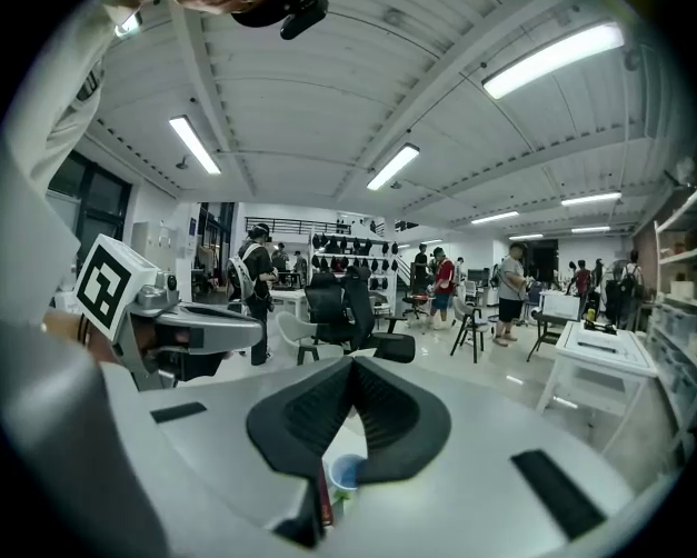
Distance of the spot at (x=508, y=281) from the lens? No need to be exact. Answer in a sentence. In camera coordinates, the spot at (x=508, y=281) has a depth of 6 ft.
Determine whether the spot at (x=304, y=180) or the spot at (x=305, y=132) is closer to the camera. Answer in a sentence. Of the spot at (x=304, y=180) and the spot at (x=305, y=132), the lower depth value goes to the spot at (x=305, y=132).
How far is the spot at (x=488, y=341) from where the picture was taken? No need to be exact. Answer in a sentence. The spot at (x=488, y=341) appears at a camera distance of 7 ft.
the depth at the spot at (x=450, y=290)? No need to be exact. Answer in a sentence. From the viewpoint of this photo, the spot at (x=450, y=290) is 10 ft away.
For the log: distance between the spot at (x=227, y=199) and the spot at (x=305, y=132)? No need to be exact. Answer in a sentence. A string stretched from the spot at (x=227, y=199) to the spot at (x=305, y=132) would measure 9 ft.
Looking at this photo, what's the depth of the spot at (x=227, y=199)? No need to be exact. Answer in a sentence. The spot at (x=227, y=199) lies at roughly 10 ft from the camera.
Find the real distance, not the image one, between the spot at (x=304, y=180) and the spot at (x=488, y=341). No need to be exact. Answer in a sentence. Measured point to point, the spot at (x=304, y=180) and the spot at (x=488, y=341) are 15 ft apart.
